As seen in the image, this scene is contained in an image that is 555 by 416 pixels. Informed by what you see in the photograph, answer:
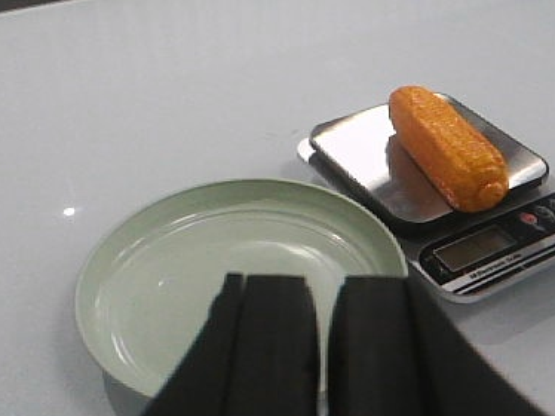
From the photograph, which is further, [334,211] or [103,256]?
[334,211]

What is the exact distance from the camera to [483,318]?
0.452m

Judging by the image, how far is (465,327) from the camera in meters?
0.447

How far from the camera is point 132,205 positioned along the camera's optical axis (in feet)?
1.827

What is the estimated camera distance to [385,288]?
0.109 meters

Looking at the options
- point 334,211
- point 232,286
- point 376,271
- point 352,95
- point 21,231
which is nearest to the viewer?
point 232,286

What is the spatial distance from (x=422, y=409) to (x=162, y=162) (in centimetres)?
53.1

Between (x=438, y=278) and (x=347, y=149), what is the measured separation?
0.134 m

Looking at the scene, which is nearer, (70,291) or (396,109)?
(70,291)

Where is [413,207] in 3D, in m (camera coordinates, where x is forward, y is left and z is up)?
(0.480, -0.090, 0.000)

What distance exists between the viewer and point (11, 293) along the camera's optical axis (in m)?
0.485

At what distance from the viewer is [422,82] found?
2.297ft

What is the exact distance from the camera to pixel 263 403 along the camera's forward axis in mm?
84

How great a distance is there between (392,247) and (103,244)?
0.183 metres

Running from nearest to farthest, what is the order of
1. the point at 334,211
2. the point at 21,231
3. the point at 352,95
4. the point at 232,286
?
the point at 232,286
the point at 334,211
the point at 21,231
the point at 352,95

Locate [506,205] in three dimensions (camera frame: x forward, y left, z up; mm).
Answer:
(501, -160, 1)

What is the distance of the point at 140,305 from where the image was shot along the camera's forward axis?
0.457 metres

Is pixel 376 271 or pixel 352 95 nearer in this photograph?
pixel 376 271

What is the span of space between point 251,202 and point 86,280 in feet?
0.426

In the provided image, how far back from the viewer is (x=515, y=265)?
45.4 cm

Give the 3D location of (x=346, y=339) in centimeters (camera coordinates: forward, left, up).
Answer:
(9.8, -0.9, -1.7)

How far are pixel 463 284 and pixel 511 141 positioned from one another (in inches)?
6.02

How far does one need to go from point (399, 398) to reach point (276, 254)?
0.410 metres
